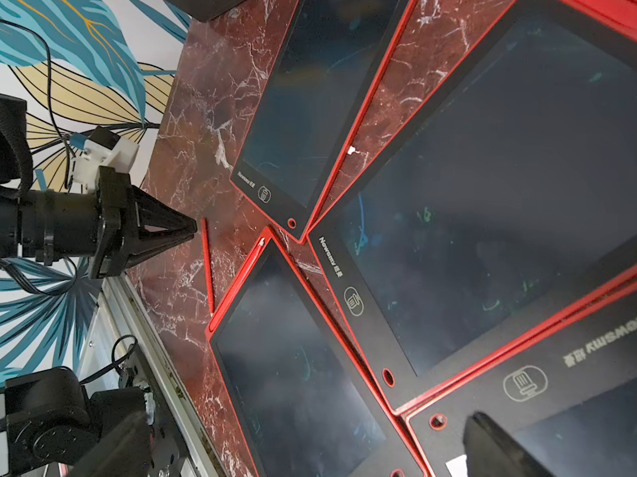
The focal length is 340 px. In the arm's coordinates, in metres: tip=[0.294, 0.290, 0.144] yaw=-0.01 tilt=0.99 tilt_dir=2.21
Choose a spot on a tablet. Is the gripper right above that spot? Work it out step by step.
Tablet: pixel (337, 464)
Going straight down, the gripper lands at: (464, 384)
Gap right in the image ≈ -0.093 m
Gap up in the image ≈ -0.058 m
Image right, in the arm's axes = (cos(yaw), sin(yaw)) = (cos(-0.01), sin(-0.01)) = (1.000, -0.010)
Image up, in the arm's axes = (-sin(yaw), cos(yaw)) = (0.010, 1.000)
Move = gap right · image right + gap up · image up = -0.093 · (1.000, -0.010) + (-0.058) · (0.010, 1.000) = (-0.094, -0.057) m
Goal = tip + move = (0.294, 0.290) + (-0.094, -0.057) = (0.200, 0.233) m
Distance to move = √((-0.094)² + (-0.057)²) = 0.110 m
Lined up (within 0.02 m)? 0.110 ≥ 0.02, so no
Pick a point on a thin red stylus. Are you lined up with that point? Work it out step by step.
Thin red stylus: pixel (204, 230)
Going straight down, the gripper lands at: (464, 384)
Gap right in the image ≈ -0.289 m
Gap up in the image ≈ 0.139 m
Image right, in the arm's axes = (cos(yaw), sin(yaw)) = (cos(-0.01), sin(-0.01)) = (1.000, -0.010)
Image up, in the arm's axes = (-sin(yaw), cos(yaw)) = (0.010, 1.000)
Move = gap right · image right + gap up · image up = -0.289 · (1.000, -0.010) + 0.139 · (0.010, 1.000) = (-0.288, 0.142) m
Goal = tip + move = (0.294, 0.290) + (-0.288, 0.142) = (0.006, 0.432) m
Distance to move = √((-0.288)² + 0.142²) = 0.321 m
Lined up (within 0.02 m)? 0.321 ≥ 0.02, so no
